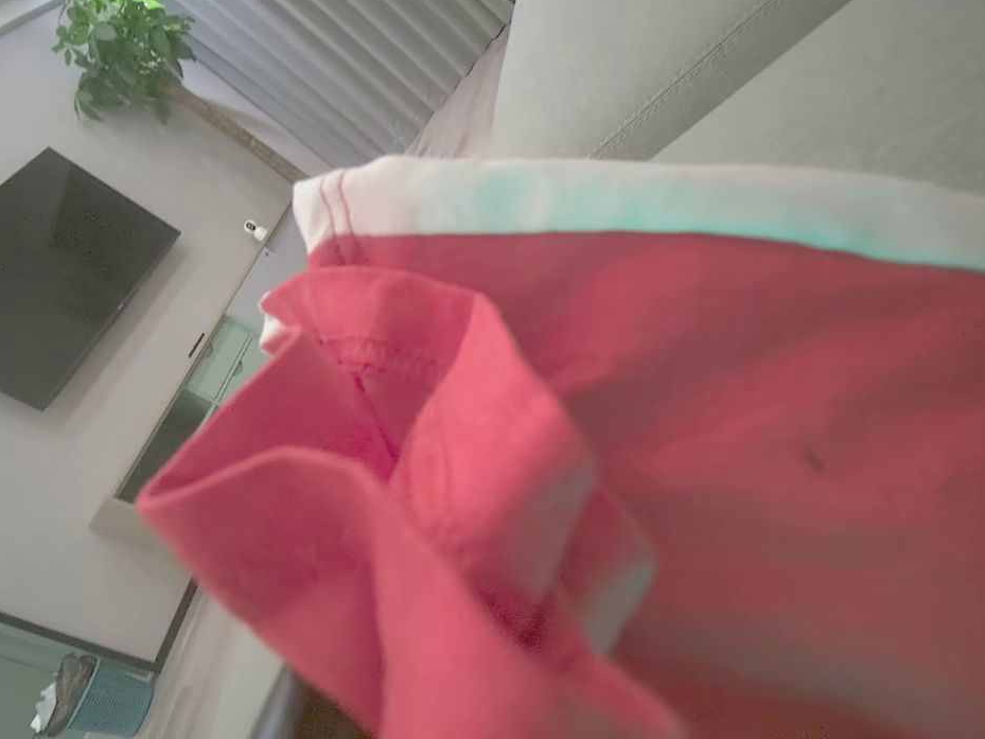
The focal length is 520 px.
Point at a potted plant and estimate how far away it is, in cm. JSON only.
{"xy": [122, 37], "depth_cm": 269.7}
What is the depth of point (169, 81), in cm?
305.3
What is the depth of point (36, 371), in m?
2.112
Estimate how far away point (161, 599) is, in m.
2.129
